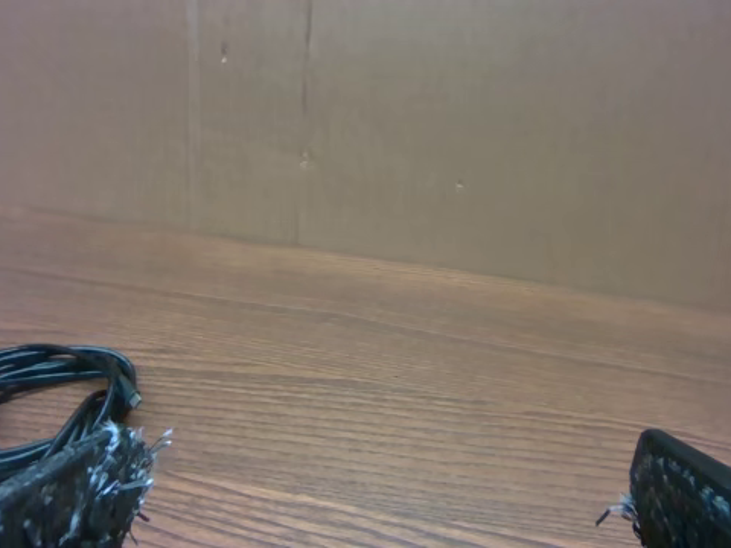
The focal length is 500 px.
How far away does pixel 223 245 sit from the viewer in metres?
0.640

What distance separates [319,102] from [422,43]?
0.136 meters

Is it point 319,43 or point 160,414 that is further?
point 319,43

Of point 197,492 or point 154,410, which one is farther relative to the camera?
point 154,410

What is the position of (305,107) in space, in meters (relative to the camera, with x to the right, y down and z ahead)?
(-0.070, -0.197, 0.587)

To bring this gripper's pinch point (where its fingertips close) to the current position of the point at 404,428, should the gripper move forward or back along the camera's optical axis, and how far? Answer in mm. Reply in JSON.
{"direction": "forward", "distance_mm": 273}

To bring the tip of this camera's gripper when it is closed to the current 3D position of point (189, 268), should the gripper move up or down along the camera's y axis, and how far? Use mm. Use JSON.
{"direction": "up", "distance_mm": 40}

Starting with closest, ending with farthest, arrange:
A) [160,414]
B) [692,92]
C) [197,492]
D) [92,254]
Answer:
[197,492]
[160,414]
[692,92]
[92,254]

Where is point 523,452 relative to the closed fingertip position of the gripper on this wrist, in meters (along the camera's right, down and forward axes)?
(0.109, 0.096, 0.257)

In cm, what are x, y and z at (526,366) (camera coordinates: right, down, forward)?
(15.0, 8.6, 45.3)

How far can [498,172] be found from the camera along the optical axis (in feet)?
1.897

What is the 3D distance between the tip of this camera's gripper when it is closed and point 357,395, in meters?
0.311

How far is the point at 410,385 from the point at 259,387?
0.123 meters

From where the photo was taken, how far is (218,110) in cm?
60.6

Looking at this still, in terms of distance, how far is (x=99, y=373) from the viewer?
1.275ft

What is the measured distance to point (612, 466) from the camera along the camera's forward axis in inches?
13.63

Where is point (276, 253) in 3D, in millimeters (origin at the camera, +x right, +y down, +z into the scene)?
(-112, -26, 635)

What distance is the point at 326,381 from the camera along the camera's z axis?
41.0cm

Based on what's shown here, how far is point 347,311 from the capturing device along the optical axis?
51.8 cm

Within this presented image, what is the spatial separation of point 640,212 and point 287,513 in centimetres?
51.0

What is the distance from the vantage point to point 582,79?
52.2 cm

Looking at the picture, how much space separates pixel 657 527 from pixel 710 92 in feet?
1.898

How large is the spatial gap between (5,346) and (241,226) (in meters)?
0.303

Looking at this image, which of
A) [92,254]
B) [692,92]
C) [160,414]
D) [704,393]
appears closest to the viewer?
[160,414]

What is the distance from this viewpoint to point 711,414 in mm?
409

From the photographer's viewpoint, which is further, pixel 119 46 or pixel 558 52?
pixel 119 46

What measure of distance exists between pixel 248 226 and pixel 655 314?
0.520 metres
